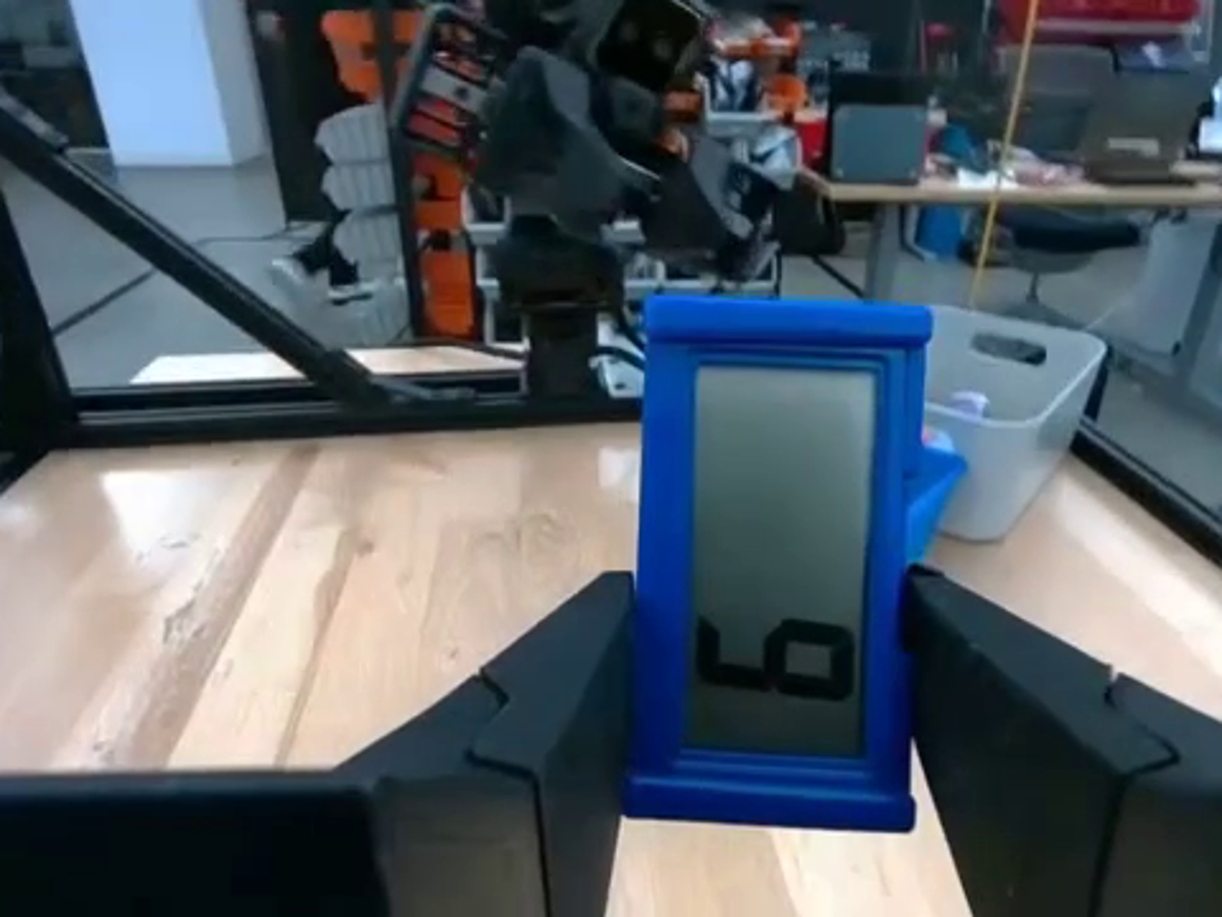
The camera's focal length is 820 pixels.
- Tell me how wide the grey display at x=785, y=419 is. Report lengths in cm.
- About 2.0 cm.
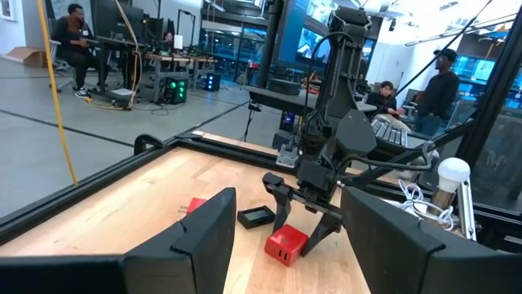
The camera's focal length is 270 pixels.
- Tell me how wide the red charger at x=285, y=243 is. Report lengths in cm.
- About 4.9 cm.
